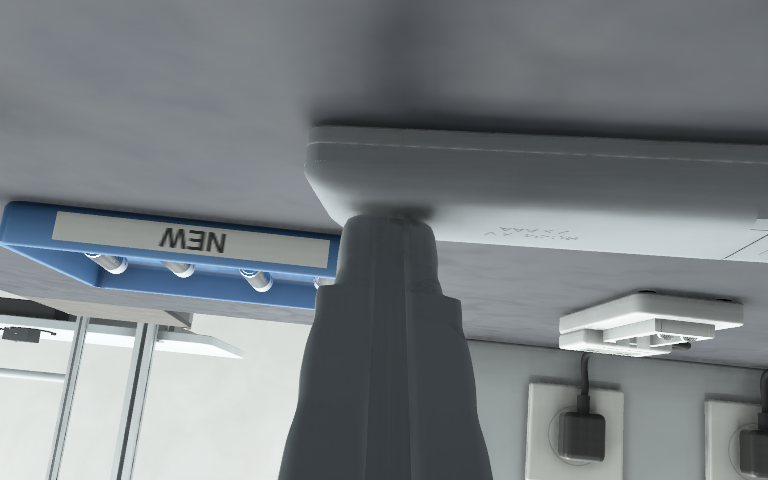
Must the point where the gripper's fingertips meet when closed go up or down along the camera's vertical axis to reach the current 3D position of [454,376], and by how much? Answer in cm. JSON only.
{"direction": "down", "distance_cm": 1.9}

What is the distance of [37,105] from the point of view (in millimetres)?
168

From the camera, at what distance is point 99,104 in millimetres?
163

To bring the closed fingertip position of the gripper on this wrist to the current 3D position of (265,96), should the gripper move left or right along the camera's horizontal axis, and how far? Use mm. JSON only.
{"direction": "left", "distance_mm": 27}

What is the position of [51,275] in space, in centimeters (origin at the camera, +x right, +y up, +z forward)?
(-22.9, -2.4, 47.1)

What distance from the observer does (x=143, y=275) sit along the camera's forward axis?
365 mm

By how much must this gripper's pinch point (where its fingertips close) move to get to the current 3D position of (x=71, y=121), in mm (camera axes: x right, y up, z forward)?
(-81, 32, 8)

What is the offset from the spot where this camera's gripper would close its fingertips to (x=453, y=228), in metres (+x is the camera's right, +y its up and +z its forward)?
(0.017, 0.005, 0.002)

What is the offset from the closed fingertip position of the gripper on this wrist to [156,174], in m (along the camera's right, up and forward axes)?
(-0.072, 0.022, 0.046)

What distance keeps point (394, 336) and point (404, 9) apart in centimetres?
5.4

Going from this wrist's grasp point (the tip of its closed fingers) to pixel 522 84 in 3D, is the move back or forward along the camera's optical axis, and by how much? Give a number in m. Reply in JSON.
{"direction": "back", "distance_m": 0.035}

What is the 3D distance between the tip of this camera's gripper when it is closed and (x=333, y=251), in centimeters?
9.9

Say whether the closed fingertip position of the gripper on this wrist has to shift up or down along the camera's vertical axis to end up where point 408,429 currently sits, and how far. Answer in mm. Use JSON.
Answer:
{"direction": "down", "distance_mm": 25}

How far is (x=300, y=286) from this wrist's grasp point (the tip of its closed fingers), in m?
0.207

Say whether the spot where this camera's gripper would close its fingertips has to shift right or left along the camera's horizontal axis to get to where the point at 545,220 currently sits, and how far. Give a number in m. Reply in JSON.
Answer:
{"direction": "right", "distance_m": 0.036}

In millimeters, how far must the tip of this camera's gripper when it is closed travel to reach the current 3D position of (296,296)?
207

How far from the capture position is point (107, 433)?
4.190m

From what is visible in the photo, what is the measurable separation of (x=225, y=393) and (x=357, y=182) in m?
4.359

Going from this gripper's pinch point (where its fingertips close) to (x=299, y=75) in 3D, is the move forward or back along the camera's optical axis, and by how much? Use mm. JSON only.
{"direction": "back", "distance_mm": 30}

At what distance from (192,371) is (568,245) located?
14.411 feet
